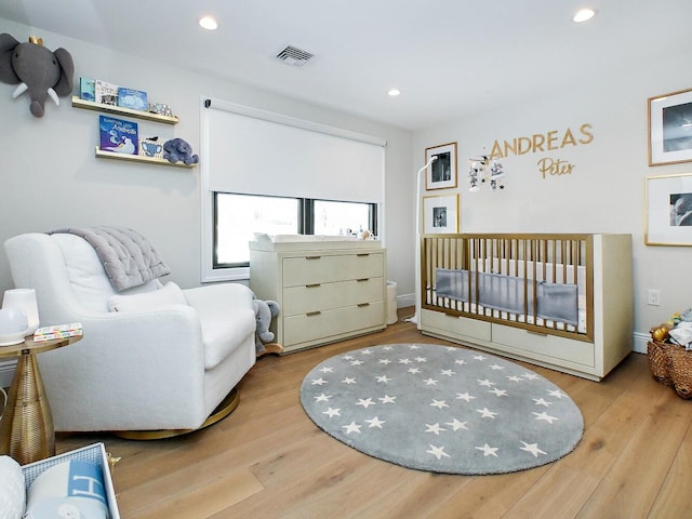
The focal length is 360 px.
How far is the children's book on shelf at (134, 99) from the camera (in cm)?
240.4
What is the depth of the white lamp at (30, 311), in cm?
124.1
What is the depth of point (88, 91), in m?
2.260
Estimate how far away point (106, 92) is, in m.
2.314
